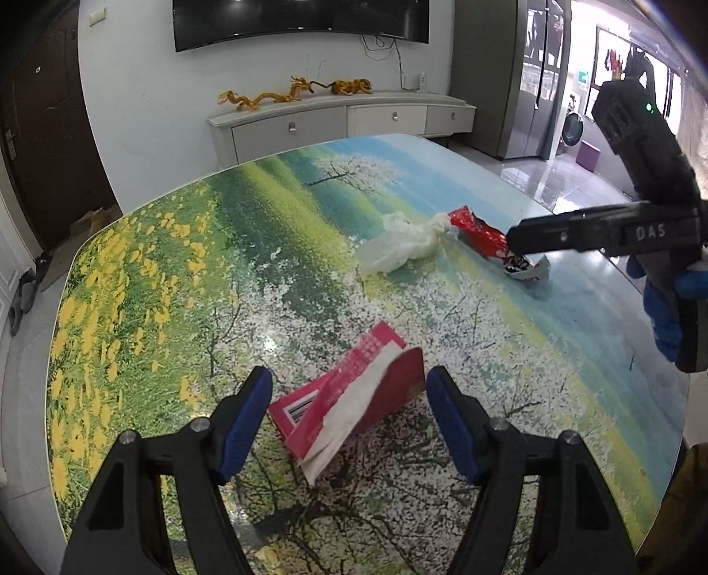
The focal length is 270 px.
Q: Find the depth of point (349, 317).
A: 166 mm.
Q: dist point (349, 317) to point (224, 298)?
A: 89 mm.
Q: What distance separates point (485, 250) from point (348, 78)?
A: 1655 mm.
